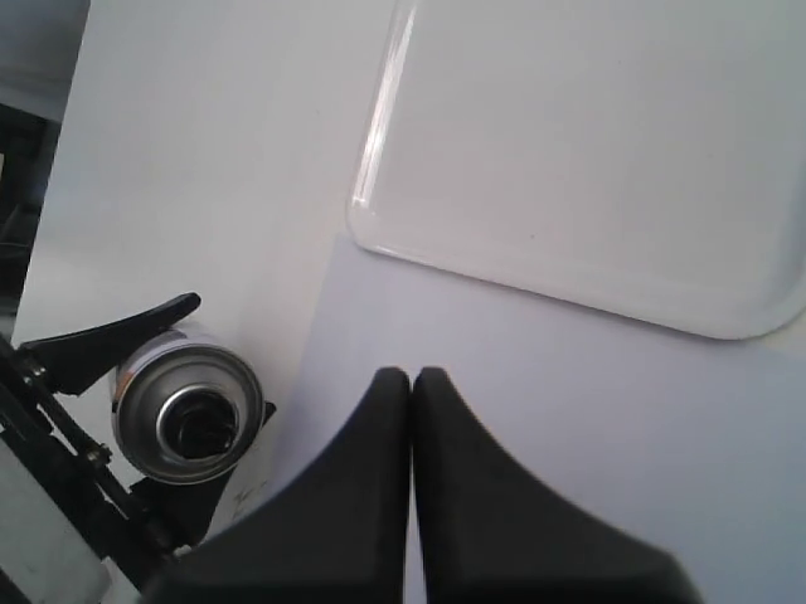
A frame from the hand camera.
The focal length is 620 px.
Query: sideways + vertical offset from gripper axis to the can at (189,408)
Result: 3.7 inches to the left; 3.1 inches down
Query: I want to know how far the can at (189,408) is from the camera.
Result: approximately 11.0 inches
